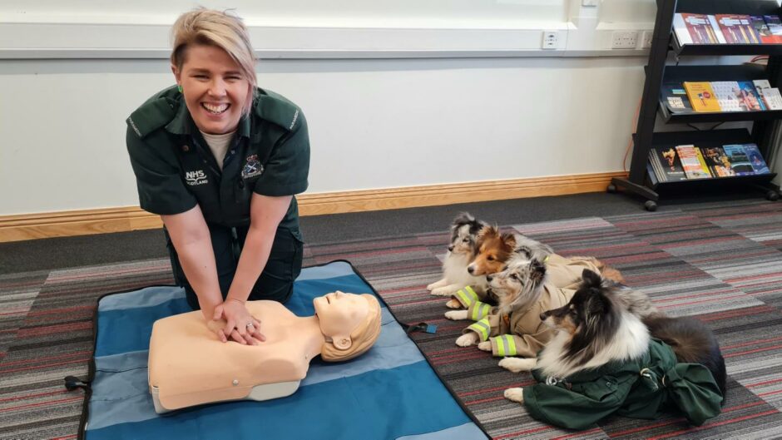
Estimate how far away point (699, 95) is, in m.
3.561
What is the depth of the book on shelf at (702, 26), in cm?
343.8
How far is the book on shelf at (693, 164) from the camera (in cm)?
367.2
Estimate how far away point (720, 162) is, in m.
3.727
